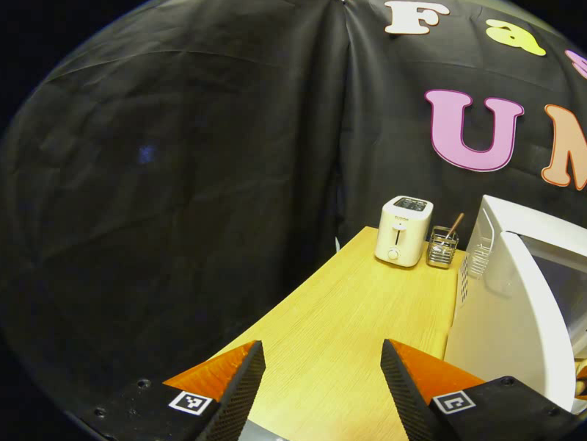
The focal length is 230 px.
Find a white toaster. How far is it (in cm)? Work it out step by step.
Position in the image: (403, 231)
Endpoints: (378, 225), (425, 236)
Apparent size = sqrt((425 - 378)**2 + (236 - 225)**2) = 48 px
Physical size ~ 12.6 cm
Depth = focal length * physical size / apparent size = 230 * 12.6 / 48 = 60.4 cm
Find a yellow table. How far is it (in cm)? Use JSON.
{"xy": [339, 334], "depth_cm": 38.4}
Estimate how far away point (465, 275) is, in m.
0.459
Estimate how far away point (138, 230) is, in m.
0.296
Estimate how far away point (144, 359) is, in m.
0.317
